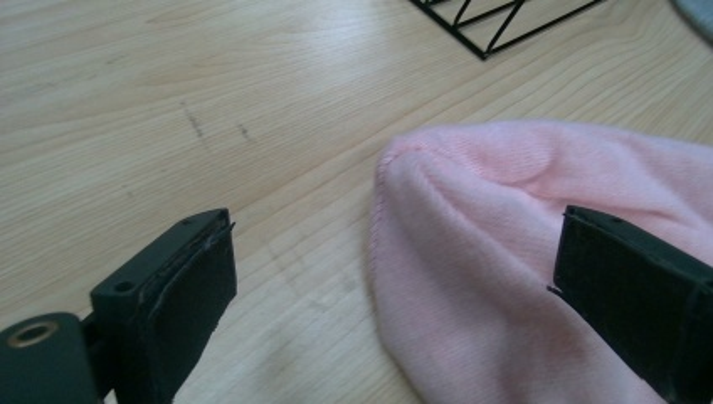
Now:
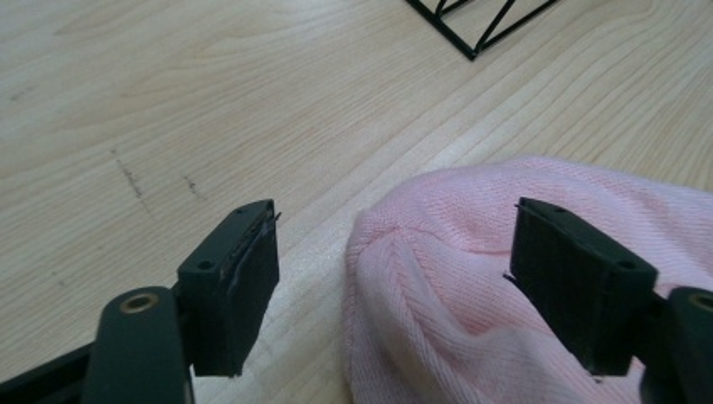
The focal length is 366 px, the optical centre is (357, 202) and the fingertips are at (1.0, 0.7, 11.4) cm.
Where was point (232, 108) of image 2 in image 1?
[282, 80]
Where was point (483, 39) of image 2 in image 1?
[492, 43]
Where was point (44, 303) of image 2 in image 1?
[113, 207]
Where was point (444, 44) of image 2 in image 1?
[460, 48]
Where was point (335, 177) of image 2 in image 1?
[365, 135]
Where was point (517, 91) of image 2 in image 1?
[522, 85]
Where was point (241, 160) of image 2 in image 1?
[287, 117]
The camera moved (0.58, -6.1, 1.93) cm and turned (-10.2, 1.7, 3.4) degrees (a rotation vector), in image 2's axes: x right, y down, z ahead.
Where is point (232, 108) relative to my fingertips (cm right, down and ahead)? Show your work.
In image 1: (282, 80)
Lens distortion: small
Corrected for the turn = (282, 80) rotated by (10.2, -1.7, -3.4) degrees = (254, 7)
Parallax in y = 7 - 108 = -101 px
Pixels from centre = 7 - 202 = -195 px
Depth = (focal length × move down - pixels from centre × move ahead) / parallax = (366 × (-6.1) - (-195) × 1.93) / (-101) = (-2232.6 - (-376.35)) / (-101) = -1856.25 / (-101) = 18.4 cm
Right of the camera = (x - centre x) × depth / focal length = (232 - 357) × 18.4 / 366 = -6.3 cm
Down from the camera = (y - centre y) × depth / focal length = (108 - 202) × 18.4 / 366 = -4.7 cm
Offset = (right, down, depth) - fingertips = (-6.3, -4.7, 18.4) - (1.0, 0.7, 11.4) = (-7.3, -5.4, 7.0) cm
Would the fingertips close on that exact spot? no
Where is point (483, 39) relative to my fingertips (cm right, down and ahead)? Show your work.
In image 1: (492, 43)
Lens distortion: small
Corrected for the turn = (492, 43) rotated by (10.2, -1.7, -3.4) degrees = (480, -48)
Parallax in y = -48 - 39 = -87 px
Pixels from centre = -48 - 202 = -250 px
Depth = (focal length × move down - pixels from centre × move ahead) / parallax = (366 × (-6.1) - (-250) × 1.93) / (-87) = (-2232.6 - (-482.5)) / (-87) = -1750.1 / (-87) = 20.1 cm
Right of the camera = (x - centre x) × depth / focal length = (483 - 357) × 20.1 / 366 = 6.9 cm
Down from the camera = (y - centre y) × depth / focal length = (39 - 202) × 20.1 / 366 = -9.0 cm
Offset = (right, down, depth) - fingertips = (6.9, -9.0, 20.1) - (1.0, 0.7, 11.4) = (5.9, -9.7, 8.7) cm
Would the fingertips close on that exact spot? no
